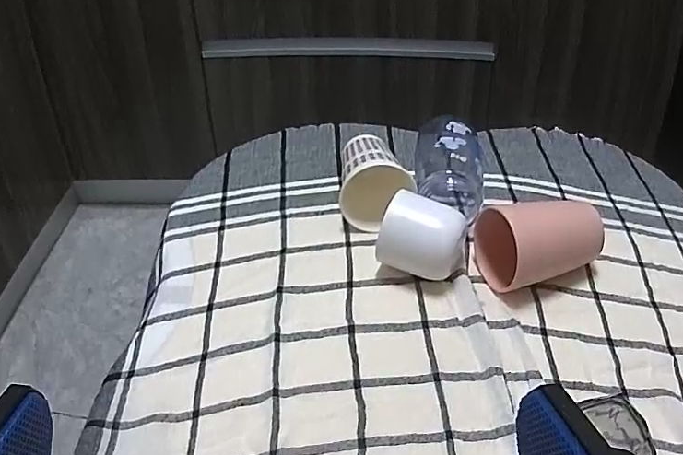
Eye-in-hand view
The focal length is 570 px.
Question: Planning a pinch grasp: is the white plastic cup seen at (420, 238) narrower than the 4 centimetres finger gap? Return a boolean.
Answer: False

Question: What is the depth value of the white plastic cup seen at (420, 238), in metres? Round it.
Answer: Close to 0.46 metres.

